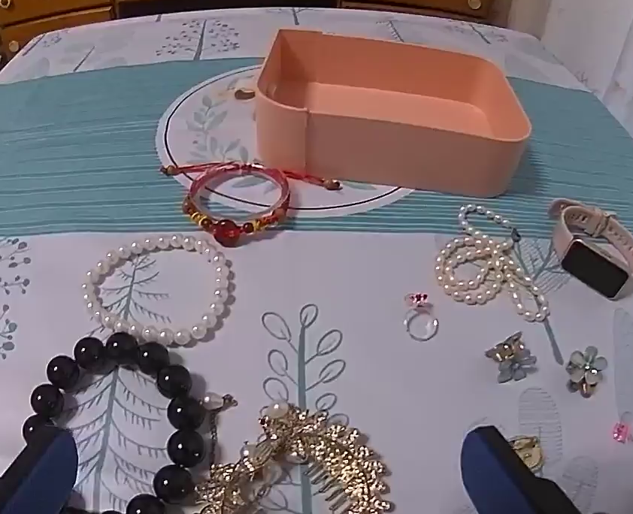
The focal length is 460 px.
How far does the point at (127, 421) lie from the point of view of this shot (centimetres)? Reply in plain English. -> In camera coordinates, the point at (127, 421) has a depth of 17.7 centimetres.
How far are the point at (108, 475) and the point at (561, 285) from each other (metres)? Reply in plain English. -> The real-world distance between the point at (108, 475) and the point at (561, 285) is approximately 0.251 metres.
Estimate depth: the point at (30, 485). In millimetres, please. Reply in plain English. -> From where the picture was taken, the point at (30, 485) is about 73 millimetres away.
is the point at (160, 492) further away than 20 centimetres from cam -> No
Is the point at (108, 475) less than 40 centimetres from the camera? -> Yes
